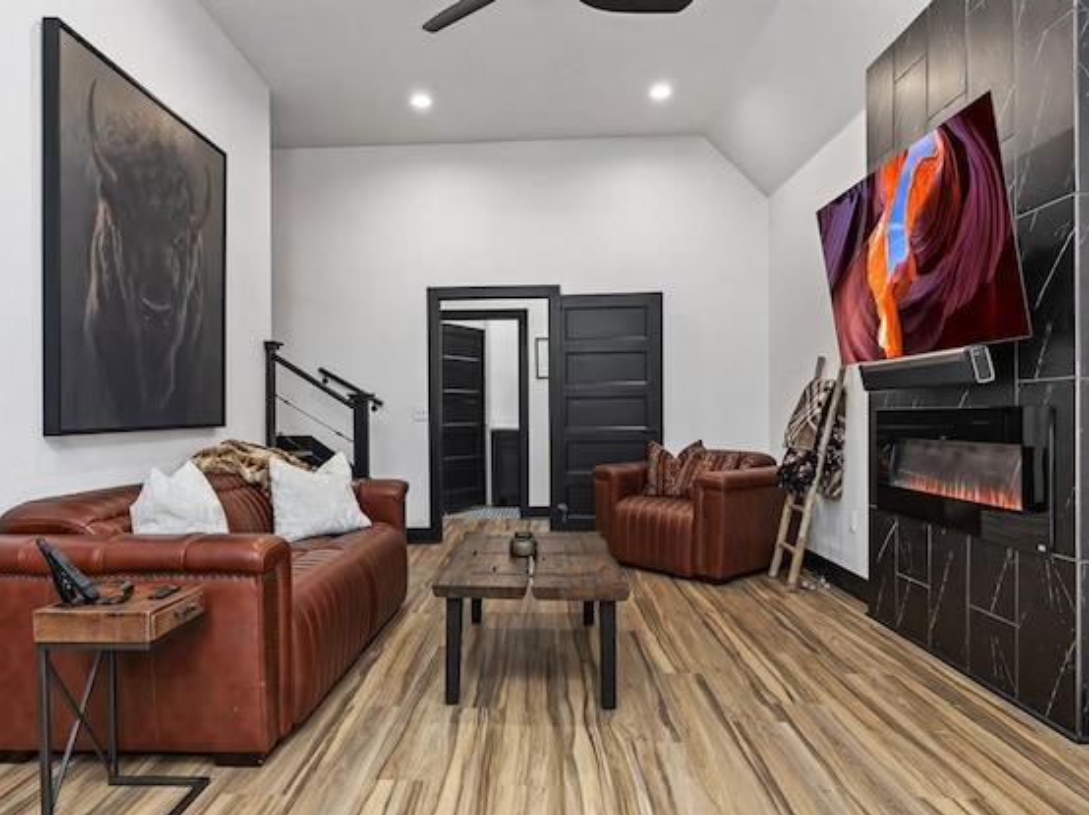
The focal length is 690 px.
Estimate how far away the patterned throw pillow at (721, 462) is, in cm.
509.4
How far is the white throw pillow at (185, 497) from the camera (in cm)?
268.4
